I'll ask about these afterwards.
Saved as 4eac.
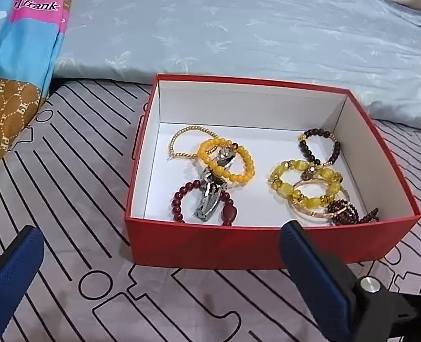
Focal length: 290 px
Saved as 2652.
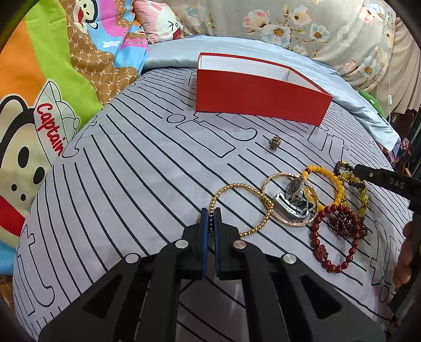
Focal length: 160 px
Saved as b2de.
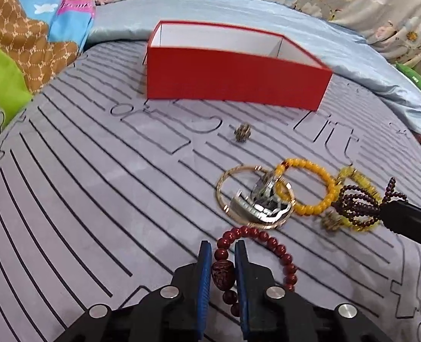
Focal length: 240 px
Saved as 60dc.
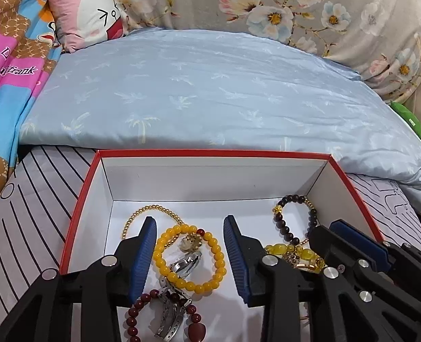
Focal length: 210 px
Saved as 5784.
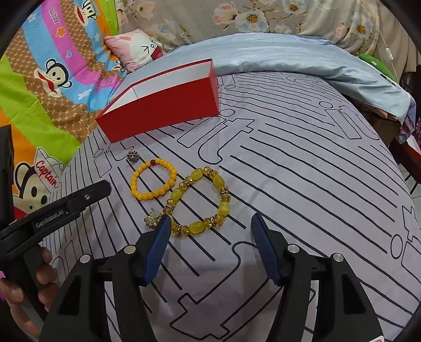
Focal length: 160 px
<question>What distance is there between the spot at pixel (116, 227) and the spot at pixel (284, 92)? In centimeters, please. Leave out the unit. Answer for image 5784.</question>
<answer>34.3</answer>
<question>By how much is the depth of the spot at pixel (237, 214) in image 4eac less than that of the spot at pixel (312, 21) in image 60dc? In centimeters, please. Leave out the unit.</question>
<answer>45.6</answer>
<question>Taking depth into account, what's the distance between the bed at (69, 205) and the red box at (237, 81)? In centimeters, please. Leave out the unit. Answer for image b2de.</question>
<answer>21.3</answer>
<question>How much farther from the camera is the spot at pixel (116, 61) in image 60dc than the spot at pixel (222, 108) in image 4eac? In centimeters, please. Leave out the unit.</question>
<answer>8.4</answer>
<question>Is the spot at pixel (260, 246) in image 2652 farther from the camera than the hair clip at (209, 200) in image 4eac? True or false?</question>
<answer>False</answer>
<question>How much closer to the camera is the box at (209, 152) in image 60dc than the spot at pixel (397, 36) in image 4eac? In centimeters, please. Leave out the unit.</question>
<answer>48.7</answer>
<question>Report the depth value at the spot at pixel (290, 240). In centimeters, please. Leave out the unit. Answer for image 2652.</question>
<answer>11.5</answer>
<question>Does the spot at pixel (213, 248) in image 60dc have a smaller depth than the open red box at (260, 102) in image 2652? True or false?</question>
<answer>True</answer>
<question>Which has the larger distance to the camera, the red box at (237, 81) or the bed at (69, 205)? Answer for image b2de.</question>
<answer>red box</answer>
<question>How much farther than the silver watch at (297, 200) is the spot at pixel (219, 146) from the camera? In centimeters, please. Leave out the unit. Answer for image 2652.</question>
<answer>5.0</answer>
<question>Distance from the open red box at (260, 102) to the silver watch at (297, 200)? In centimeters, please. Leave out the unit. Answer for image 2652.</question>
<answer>15.2</answer>
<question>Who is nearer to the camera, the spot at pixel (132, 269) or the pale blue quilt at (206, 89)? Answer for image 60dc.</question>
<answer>spot at pixel (132, 269)</answer>
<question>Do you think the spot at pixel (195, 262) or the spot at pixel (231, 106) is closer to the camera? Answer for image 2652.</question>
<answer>spot at pixel (195, 262)</answer>
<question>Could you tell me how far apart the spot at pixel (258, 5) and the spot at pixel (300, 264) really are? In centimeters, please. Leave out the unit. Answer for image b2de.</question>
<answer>114.0</answer>
